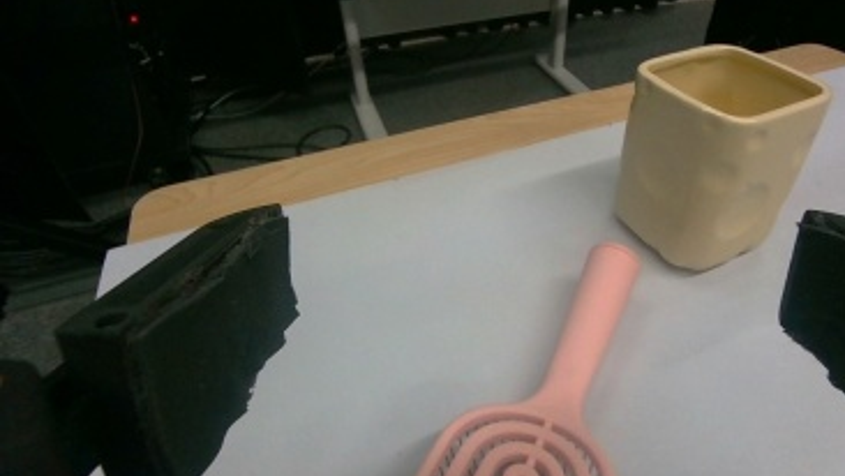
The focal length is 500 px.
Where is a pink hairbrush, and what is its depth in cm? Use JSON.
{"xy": [520, 444], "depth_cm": 20.0}
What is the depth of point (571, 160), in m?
0.408
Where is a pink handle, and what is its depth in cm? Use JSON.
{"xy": [610, 271], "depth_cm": 26.7}
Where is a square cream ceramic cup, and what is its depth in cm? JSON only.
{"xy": [728, 188], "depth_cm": 26.2}
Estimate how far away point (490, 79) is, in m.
1.931
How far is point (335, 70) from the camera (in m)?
1.996
